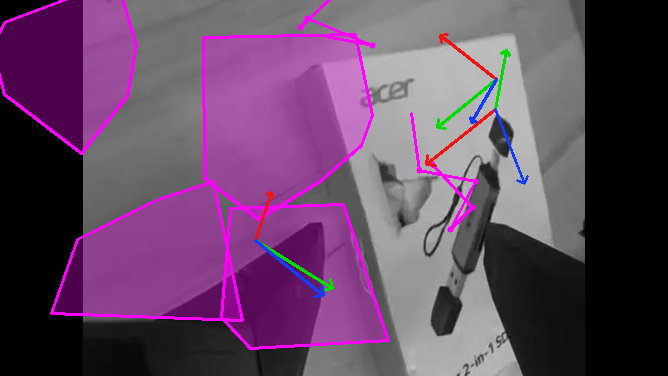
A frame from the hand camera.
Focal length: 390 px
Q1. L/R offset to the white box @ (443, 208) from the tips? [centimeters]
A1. 1.1 cm right

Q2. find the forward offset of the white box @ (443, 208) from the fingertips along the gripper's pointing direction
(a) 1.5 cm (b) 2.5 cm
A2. (a) 1.5 cm

